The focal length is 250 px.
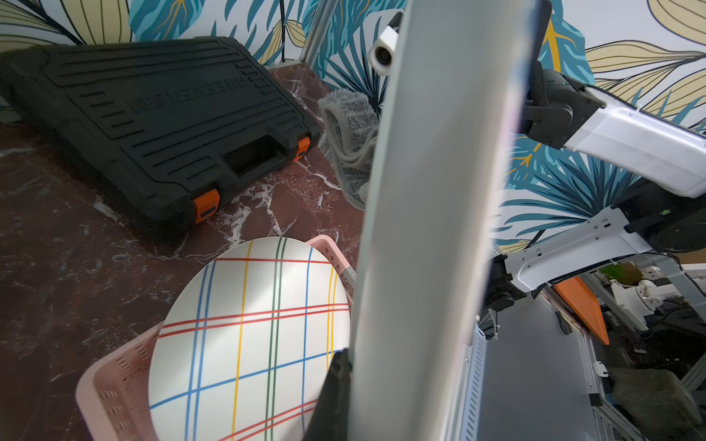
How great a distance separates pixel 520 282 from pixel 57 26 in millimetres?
814

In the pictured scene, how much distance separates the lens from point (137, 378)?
0.278 m

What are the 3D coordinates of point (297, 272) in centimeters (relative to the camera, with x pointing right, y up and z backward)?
(-7.9, -7.0, -35.8)

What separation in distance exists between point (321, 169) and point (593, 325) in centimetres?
109.4

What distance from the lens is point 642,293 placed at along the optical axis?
3.561 feet

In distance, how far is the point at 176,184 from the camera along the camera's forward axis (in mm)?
323

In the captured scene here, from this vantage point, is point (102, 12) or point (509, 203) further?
point (509, 203)

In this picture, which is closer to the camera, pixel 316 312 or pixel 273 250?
pixel 273 250

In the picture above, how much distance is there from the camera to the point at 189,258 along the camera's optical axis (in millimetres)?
362

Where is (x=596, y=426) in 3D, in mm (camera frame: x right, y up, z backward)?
(635, -504, -651)

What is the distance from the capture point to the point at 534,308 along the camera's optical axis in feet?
2.549

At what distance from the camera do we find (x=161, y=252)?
1.140ft

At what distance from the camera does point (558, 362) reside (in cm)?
70.3

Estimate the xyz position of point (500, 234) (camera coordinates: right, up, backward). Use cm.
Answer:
(49.0, -4.5, -83.1)

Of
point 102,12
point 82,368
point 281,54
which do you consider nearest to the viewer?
point 82,368

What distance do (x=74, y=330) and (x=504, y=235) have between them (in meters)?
0.977

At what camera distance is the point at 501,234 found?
2.726 feet

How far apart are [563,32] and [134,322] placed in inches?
34.91

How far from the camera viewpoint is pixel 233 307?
293 mm

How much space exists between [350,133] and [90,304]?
35.0 centimetres

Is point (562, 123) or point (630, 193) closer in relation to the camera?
point (562, 123)

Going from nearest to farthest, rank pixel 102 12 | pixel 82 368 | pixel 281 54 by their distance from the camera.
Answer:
pixel 82 368 → pixel 102 12 → pixel 281 54

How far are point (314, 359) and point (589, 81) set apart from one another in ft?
2.509
